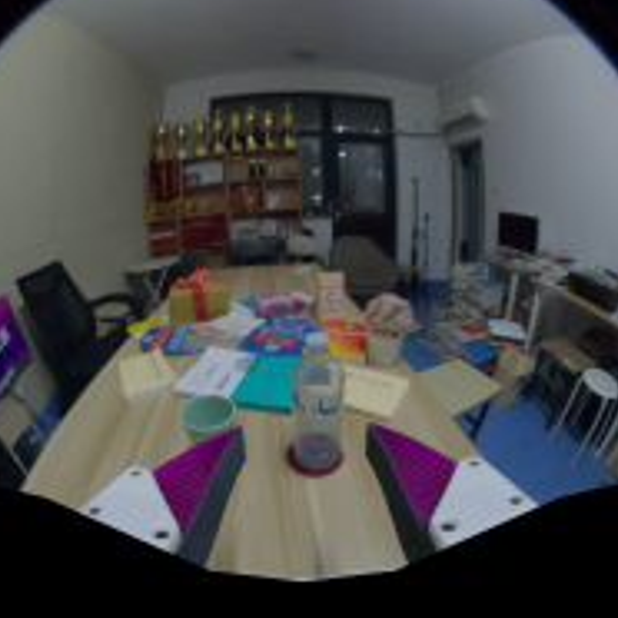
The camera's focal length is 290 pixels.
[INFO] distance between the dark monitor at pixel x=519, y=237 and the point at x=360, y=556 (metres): 2.81
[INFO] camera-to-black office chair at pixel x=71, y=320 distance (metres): 1.27
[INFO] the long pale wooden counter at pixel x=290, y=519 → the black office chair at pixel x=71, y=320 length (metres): 1.68
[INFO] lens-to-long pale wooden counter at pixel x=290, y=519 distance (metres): 0.31
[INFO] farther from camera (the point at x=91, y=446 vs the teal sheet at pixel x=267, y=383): teal sheet at pixel x=267, y=383
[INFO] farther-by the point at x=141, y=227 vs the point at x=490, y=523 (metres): 2.85
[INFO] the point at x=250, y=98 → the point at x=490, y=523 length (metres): 4.03
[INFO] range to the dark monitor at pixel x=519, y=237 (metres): 2.09
